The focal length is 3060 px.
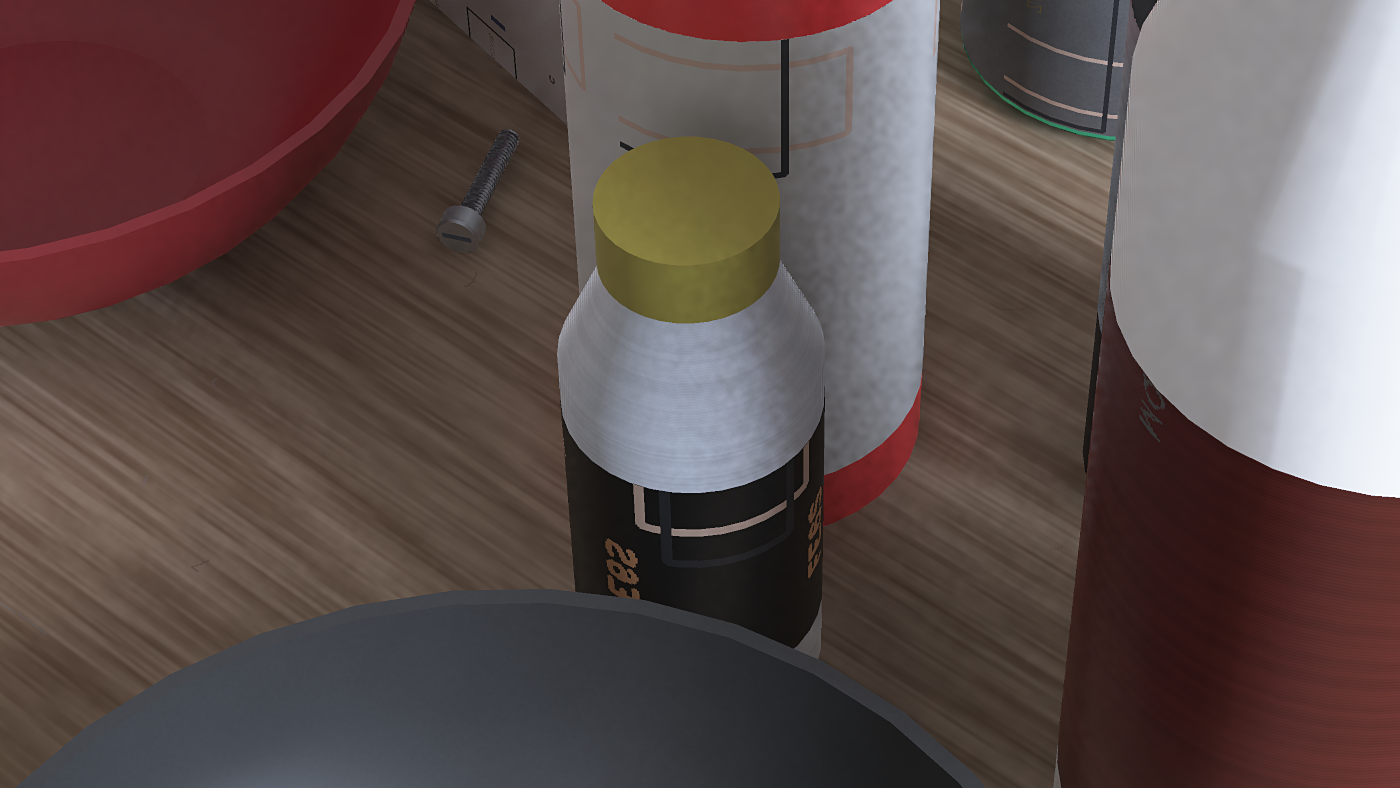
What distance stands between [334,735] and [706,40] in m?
0.131

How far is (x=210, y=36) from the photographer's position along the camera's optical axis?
68.1 centimetres

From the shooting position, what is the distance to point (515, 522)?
0.591 meters

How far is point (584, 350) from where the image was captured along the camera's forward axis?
503 millimetres

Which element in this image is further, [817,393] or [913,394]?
[913,394]

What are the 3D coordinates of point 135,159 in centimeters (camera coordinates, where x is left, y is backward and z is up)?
(12.1, -65.8, 5.0)

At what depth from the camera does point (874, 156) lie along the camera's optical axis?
0.525 m

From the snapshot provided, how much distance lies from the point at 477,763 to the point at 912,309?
0.397ft

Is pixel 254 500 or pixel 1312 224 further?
pixel 254 500

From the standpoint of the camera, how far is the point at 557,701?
1.683 feet

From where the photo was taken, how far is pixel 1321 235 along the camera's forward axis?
0.368m

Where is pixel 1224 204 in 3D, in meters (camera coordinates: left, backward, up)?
(-0.064, -0.375, 0.023)

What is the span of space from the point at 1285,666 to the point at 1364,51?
10.1cm

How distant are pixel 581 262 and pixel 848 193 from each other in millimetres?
62

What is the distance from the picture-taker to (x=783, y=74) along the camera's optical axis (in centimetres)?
50.2

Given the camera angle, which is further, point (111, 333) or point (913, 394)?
point (111, 333)

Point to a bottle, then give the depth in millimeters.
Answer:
(696, 397), 495 millimeters

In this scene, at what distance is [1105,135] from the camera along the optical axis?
2.150 feet
